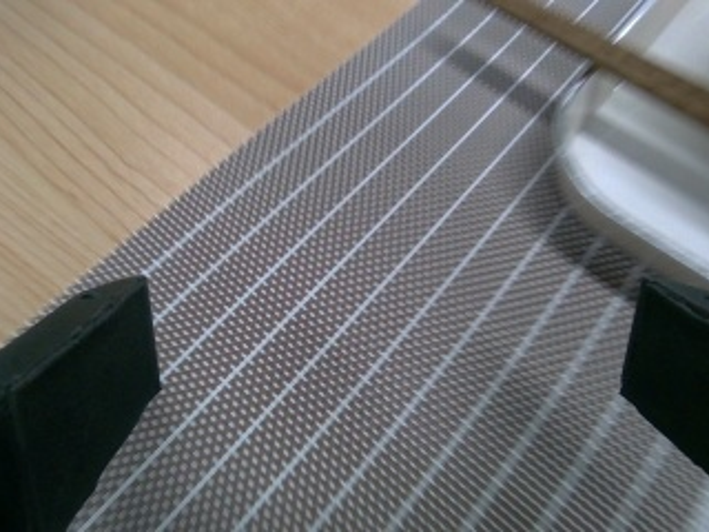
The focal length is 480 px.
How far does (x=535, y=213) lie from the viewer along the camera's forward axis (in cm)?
14.3

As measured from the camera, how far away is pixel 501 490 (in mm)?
111

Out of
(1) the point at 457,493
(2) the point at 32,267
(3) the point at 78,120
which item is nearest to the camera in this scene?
(1) the point at 457,493

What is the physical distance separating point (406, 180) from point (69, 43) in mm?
132

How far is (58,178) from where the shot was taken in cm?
14.4

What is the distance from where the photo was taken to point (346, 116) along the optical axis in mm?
157

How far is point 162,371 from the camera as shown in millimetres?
119

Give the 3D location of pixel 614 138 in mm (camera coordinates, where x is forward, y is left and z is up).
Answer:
(154, -83, 40)

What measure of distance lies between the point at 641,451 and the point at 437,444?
0.160 ft

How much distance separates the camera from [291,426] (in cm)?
11.5

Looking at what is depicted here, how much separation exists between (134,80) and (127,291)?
11.4 cm

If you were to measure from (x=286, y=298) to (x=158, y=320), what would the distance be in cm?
3.4

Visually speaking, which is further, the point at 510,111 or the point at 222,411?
the point at 510,111

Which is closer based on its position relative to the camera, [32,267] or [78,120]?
[32,267]

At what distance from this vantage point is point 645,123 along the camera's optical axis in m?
0.157

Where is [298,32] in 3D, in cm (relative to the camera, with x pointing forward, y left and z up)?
(17.4, 2.1, 8.5)

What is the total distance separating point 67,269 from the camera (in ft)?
0.431

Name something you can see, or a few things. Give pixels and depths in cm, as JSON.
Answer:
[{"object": "white plate", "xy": [672, 189], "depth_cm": 14.6}]
